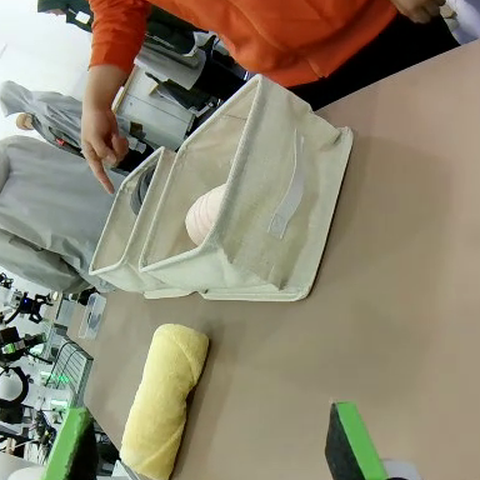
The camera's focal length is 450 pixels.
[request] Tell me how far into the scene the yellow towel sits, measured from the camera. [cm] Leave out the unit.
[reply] 60.7
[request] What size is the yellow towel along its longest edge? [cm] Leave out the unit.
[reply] 21.2
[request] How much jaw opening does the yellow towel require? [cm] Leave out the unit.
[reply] 6.9
